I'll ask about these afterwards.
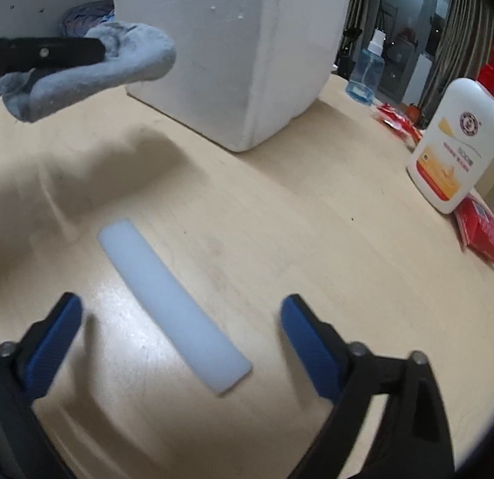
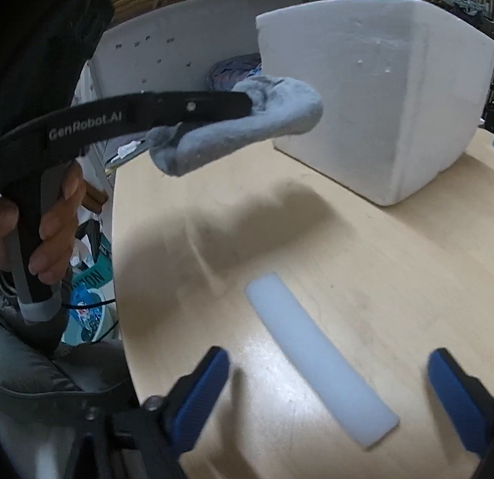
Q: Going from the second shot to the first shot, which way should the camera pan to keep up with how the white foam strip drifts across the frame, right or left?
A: left
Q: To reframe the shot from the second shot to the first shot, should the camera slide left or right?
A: right
